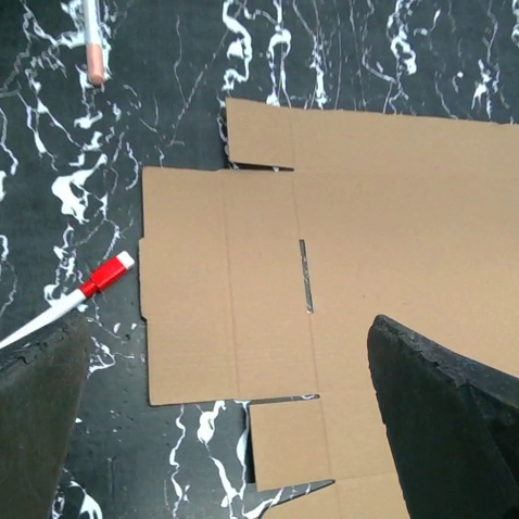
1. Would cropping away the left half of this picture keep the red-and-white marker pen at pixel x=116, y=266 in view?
no
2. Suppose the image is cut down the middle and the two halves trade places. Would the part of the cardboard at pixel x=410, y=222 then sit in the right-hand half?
no
